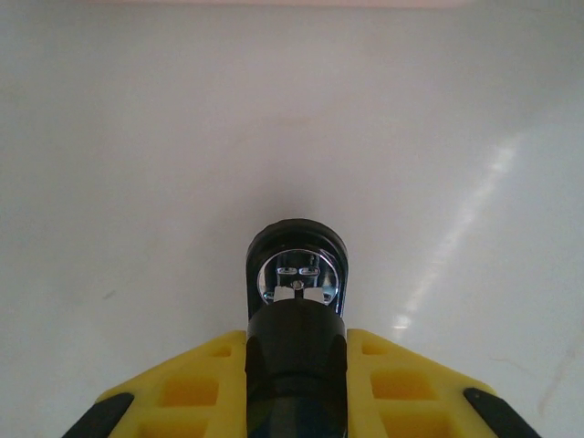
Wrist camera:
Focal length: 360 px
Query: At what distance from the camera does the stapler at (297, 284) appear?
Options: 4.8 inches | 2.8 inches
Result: 4.8 inches
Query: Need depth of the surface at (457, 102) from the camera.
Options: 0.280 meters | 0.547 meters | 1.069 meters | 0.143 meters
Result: 0.143 meters
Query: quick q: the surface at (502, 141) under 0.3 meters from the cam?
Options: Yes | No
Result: Yes
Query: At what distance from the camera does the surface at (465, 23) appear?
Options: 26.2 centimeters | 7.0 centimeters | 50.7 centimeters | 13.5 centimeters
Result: 13.5 centimeters
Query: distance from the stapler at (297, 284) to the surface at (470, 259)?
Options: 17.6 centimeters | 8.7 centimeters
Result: 8.7 centimeters
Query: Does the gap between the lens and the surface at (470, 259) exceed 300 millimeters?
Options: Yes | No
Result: No
